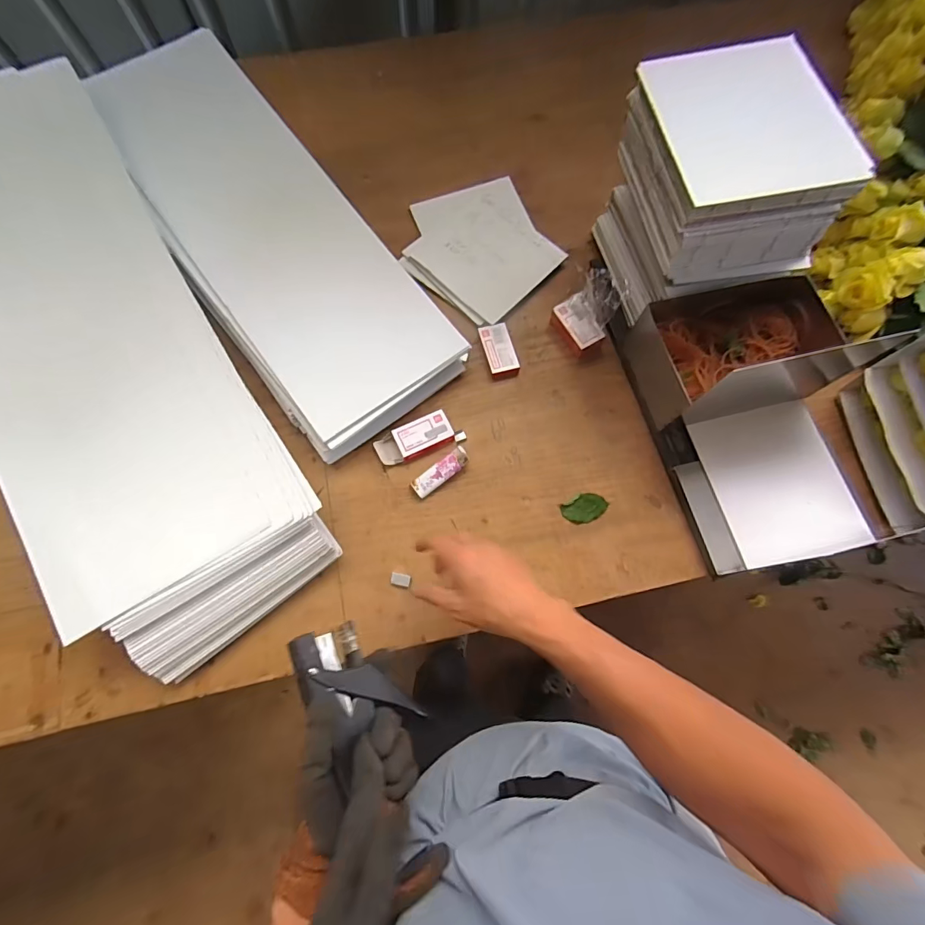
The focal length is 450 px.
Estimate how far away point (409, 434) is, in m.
0.54
